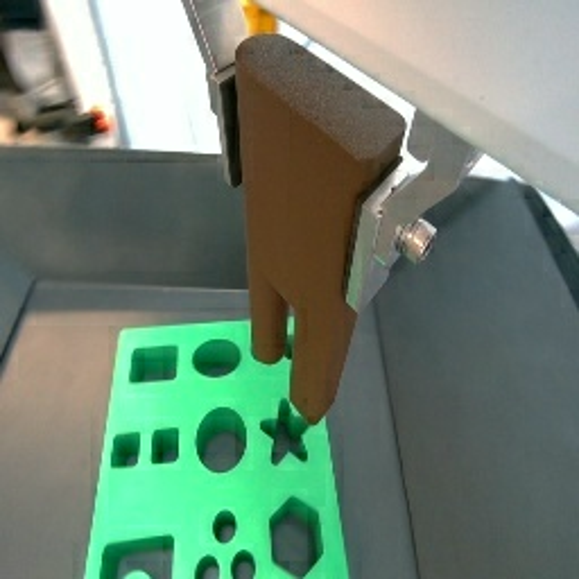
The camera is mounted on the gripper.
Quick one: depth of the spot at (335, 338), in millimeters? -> 154 mm
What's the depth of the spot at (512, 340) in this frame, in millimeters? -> 365 mm
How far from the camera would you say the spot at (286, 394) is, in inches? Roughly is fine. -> 16 in
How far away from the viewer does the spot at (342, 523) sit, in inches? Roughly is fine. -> 15 in
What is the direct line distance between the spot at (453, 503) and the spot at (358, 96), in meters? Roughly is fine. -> 0.35 m
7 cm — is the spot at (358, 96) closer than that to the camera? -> no
